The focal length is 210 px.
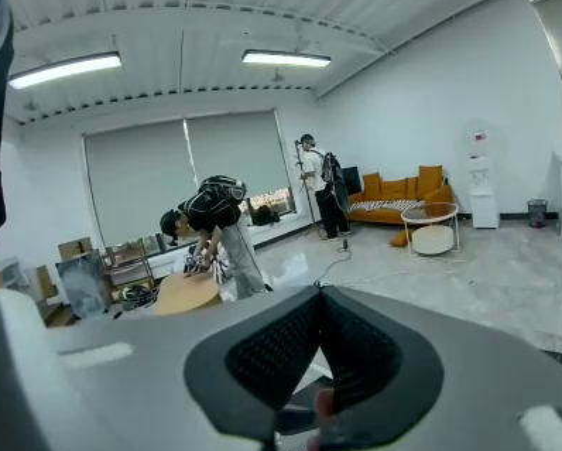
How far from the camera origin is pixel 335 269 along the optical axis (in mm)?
2309

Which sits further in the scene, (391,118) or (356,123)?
(356,123)

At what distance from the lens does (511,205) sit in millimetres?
1553

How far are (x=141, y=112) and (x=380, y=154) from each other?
3.885 meters

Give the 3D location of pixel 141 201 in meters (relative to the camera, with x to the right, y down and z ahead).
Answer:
(-2.206, -0.296, 3.191)

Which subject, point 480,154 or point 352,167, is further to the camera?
point 352,167

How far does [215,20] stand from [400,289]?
2828mm

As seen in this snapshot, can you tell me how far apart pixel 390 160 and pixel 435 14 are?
215.4 centimetres

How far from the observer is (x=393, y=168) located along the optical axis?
2.909 m

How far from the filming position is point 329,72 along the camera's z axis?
3107mm

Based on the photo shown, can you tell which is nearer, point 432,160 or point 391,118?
point 432,160

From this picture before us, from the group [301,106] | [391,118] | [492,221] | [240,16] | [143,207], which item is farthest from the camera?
[301,106]

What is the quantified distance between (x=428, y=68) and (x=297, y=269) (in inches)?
121.50

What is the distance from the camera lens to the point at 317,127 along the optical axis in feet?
13.046

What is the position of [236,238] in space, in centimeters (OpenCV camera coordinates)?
(-36.2, 10.7, 178.0)

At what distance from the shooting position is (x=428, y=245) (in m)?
1.813

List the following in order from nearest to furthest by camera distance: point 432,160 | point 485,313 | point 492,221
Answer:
1. point 485,313
2. point 492,221
3. point 432,160

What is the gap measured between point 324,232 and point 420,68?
2910 millimetres

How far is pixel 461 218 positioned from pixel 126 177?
16.007 feet

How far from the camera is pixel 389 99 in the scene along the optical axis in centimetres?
251.1

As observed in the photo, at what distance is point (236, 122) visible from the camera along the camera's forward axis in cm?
352.7

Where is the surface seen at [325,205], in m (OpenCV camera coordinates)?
(0.648, -0.282, 3.079)

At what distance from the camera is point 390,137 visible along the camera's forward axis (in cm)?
274.9
